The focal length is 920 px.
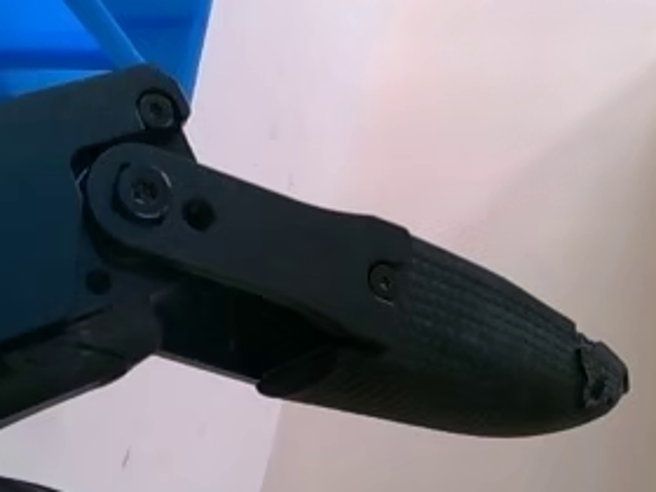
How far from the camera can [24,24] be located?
0.793ft

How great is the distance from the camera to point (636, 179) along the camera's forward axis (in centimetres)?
90.3

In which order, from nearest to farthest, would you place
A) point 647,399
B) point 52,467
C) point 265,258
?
point 265,258
point 52,467
point 647,399

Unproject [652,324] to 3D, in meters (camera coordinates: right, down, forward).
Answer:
(0.277, 0.070, 0.832)

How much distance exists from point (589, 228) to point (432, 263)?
82.0cm

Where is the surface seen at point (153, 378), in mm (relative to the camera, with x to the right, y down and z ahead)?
(-83, 63, 428)

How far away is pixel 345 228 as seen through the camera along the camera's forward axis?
94mm

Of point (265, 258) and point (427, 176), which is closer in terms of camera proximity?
point (265, 258)

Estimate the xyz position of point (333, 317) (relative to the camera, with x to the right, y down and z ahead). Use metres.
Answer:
(0.000, 0.007, 0.089)

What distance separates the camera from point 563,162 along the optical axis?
92.1 centimetres

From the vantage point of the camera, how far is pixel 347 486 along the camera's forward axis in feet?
2.600

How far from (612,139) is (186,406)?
1.967 feet

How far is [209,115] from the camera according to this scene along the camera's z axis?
0.457 meters

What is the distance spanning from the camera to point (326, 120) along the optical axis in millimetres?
616

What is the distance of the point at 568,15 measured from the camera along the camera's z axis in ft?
3.246

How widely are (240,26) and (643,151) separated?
545 mm

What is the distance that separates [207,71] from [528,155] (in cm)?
53.8

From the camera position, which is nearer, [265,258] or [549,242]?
[265,258]

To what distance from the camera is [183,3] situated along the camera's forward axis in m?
0.291

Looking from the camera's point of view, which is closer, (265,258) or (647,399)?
(265,258)

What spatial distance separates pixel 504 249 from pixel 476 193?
0.066 meters

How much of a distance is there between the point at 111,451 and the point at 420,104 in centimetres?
64.9

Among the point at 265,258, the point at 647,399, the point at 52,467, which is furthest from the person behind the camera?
the point at 647,399
